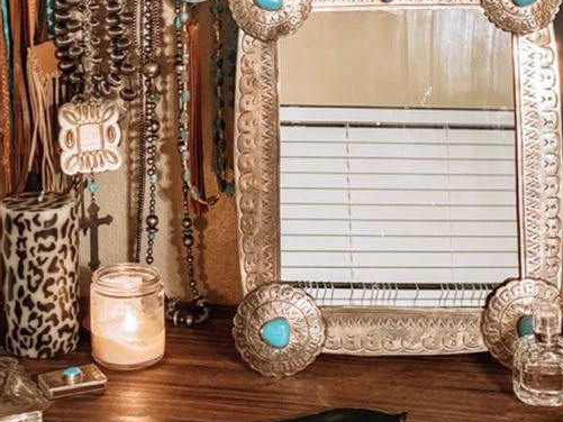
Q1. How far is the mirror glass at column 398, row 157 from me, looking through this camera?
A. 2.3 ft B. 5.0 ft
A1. B.

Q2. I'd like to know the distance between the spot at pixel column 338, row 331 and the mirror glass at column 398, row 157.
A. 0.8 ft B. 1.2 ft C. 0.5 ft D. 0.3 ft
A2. C.

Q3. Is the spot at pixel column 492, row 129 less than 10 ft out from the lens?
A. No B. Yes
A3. B.

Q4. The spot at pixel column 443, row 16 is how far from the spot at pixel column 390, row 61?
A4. 0.2 ft

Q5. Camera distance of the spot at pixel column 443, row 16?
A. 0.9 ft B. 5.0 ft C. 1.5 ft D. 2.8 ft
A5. B.

